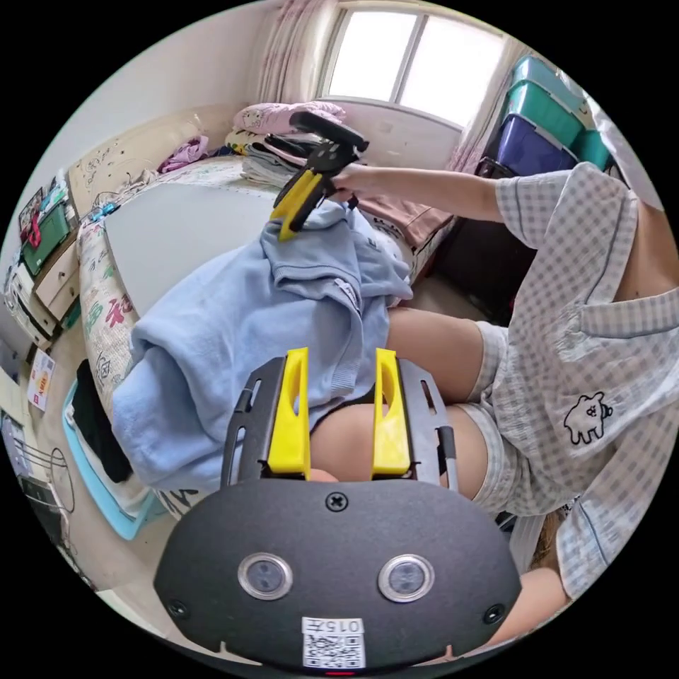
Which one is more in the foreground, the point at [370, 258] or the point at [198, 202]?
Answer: point at [370, 258]
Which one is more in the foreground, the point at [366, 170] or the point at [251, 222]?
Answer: point at [366, 170]
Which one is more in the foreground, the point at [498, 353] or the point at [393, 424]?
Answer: point at [393, 424]
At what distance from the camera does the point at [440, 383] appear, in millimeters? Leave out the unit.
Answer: 297
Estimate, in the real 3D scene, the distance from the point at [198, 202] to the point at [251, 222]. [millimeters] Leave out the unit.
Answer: 337
